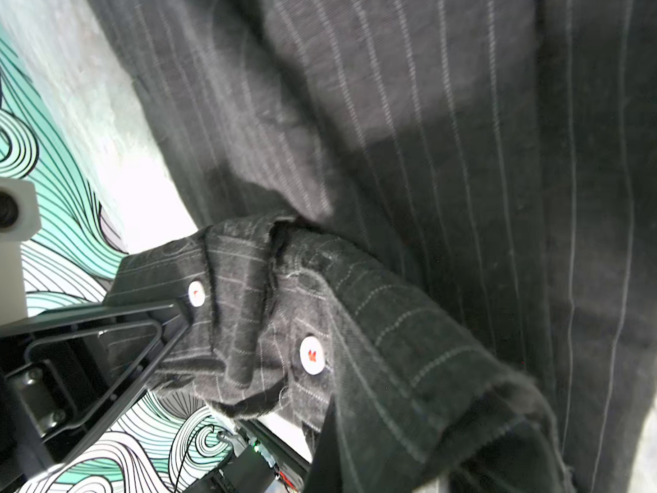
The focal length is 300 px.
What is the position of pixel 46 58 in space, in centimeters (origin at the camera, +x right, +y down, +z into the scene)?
(-32.7, -20.6, 37.3)

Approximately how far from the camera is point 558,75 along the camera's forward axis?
0.211ft

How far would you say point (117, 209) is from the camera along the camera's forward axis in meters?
0.483

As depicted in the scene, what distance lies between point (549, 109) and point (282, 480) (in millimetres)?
555

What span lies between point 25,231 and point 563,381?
26.7 centimetres

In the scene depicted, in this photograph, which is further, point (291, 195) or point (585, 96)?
point (291, 195)

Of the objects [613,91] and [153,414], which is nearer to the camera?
[613,91]

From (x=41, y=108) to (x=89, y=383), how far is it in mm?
575

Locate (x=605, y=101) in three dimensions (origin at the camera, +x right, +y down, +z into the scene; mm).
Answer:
(61, -30, 61)

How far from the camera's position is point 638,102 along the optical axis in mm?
58

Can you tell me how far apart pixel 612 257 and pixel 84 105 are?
1.545 feet

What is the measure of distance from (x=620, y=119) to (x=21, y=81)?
29.26 inches

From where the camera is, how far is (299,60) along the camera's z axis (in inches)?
3.82

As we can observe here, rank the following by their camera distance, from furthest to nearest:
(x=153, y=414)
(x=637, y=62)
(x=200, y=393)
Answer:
(x=153, y=414), (x=200, y=393), (x=637, y=62)

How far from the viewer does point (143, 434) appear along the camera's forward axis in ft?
2.254

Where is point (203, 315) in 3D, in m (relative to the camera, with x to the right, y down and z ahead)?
(-0.060, 0.032, 0.156)

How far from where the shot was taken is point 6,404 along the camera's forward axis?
5.78 inches

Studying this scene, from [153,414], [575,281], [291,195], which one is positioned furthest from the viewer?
[153,414]

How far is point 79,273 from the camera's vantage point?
592mm

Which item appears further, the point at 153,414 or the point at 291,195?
the point at 153,414

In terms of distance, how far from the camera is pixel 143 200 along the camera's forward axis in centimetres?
37.1

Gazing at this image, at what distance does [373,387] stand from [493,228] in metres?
0.055

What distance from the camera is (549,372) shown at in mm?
99
